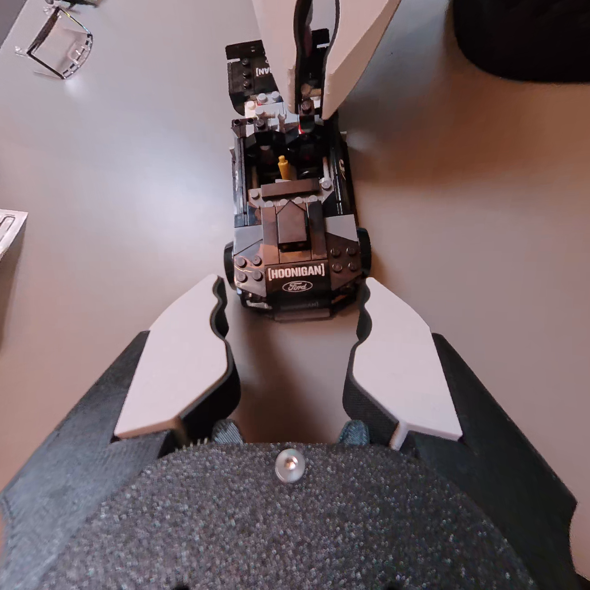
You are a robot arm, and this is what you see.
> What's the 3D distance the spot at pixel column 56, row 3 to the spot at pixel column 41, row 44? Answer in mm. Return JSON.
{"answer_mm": 70}
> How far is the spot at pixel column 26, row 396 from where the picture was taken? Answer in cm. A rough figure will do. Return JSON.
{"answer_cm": 15}
